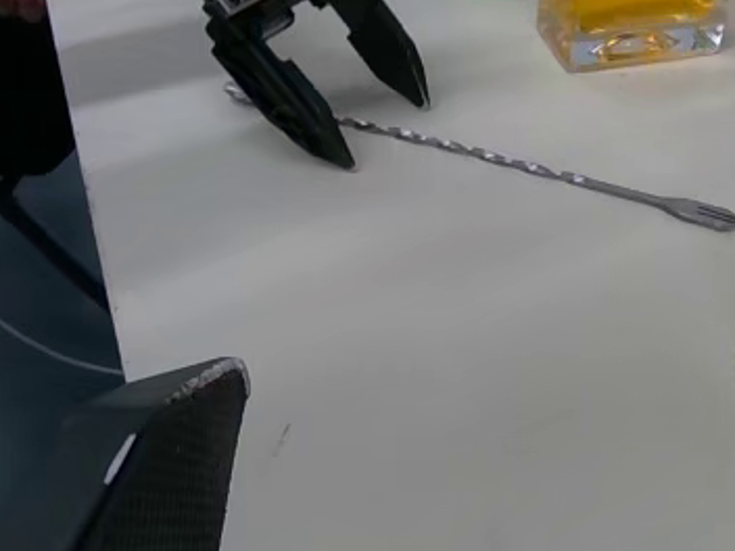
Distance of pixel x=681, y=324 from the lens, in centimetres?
30.0 centimetres from the camera.

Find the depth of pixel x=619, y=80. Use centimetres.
Close to 42.6 centimetres.

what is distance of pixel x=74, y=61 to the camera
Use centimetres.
The camera is 45.1 centimetres from pixel x=74, y=61.

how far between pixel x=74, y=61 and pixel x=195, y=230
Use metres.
Straight line: 0.161 metres.

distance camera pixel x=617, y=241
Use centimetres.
Roughly 33.5 centimetres.

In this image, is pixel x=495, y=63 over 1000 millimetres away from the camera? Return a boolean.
False

